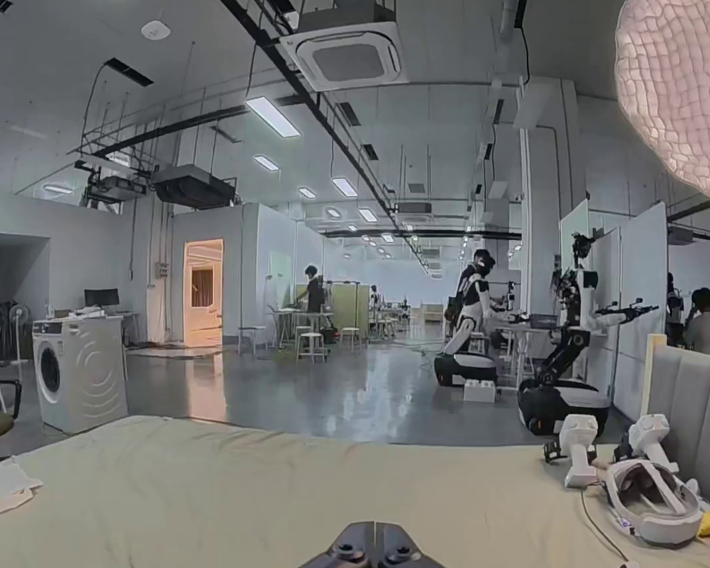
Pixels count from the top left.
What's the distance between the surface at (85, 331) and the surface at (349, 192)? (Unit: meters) About 6.40 meters, straight-line.
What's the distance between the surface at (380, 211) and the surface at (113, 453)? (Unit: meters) About 7.70 meters, straight-line.
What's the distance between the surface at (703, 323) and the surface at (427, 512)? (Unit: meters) About 3.22 meters, straight-line.
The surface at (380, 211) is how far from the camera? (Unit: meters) Looks like 8.21 meters.
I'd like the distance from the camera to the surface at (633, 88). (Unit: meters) About 1.06 meters from the camera.
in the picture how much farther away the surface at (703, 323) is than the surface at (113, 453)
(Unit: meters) The gap is 1.36 meters.
